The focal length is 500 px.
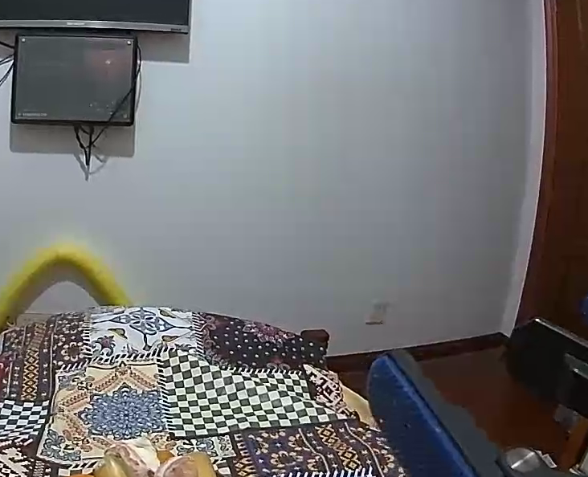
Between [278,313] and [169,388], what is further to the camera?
[278,313]

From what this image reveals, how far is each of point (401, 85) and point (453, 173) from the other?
1.495 ft

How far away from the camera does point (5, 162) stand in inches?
54.21

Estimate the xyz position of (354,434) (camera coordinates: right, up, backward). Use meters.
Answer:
(0.097, -0.273, -0.660)

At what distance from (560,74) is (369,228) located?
1217 mm

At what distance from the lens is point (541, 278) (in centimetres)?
219.4

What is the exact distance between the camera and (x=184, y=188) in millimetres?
1633

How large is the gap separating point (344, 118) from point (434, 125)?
0.443m

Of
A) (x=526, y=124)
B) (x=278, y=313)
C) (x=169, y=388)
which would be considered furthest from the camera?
(x=526, y=124)

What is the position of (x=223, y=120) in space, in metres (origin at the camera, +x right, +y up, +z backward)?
(-0.231, 0.402, -1.633)

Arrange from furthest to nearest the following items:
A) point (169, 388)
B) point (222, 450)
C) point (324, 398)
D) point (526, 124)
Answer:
point (526, 124) > point (324, 398) > point (169, 388) > point (222, 450)

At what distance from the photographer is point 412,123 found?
1.933m

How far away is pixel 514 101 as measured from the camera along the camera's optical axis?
84.43 inches

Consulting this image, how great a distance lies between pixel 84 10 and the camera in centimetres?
130.6

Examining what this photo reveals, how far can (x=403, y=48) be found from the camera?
184.9 cm

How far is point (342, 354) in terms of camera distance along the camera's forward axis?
2070mm

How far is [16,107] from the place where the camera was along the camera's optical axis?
128.9 centimetres

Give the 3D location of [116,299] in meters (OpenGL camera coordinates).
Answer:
(-0.598, -0.213, -1.604)

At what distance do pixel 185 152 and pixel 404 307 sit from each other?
1.168m

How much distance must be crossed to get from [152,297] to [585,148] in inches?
76.32

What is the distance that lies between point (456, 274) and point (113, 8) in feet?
5.909

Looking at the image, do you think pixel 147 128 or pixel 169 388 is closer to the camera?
pixel 169 388

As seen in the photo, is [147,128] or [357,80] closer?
[147,128]
